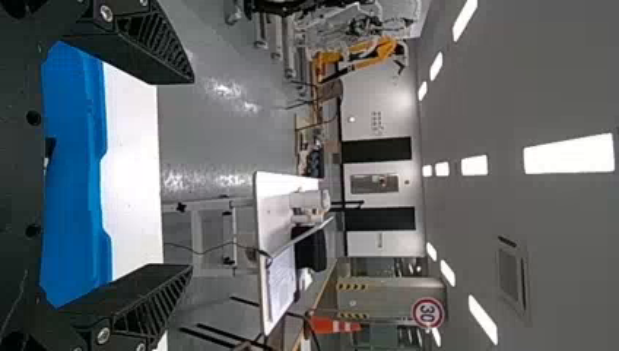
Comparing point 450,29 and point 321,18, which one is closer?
point 321,18

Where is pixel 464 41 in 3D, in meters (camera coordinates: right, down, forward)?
(2.572, -2.201, 5.201)

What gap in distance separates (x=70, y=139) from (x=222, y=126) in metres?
2.192

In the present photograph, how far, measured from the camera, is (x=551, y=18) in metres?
2.819

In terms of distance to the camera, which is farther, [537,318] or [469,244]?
[469,244]

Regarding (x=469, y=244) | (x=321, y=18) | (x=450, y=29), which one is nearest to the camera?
(x=321, y=18)

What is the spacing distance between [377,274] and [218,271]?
9.296 metres

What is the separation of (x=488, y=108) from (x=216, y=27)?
3.774m

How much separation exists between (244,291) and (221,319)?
1.423 ft

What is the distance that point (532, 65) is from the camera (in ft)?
10.399

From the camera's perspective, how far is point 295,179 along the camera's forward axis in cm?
169.3

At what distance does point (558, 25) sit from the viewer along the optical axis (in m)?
2.711

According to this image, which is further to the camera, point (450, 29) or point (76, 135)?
point (450, 29)

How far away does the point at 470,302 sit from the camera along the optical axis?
5.425 meters

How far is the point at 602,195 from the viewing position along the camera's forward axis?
7.459 feet

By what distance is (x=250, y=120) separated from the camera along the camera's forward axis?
3001 millimetres

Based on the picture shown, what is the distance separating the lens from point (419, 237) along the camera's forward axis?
30.589 feet

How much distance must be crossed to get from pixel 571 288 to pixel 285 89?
12.062 ft

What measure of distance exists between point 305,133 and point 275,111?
1500mm

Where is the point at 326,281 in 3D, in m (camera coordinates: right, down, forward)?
(0.356, 2.338, 6.884)

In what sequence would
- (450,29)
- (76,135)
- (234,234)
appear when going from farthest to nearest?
(450,29)
(234,234)
(76,135)

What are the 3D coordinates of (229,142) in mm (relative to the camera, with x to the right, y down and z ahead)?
(-648, -257, 2562)

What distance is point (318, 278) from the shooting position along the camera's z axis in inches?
251.68
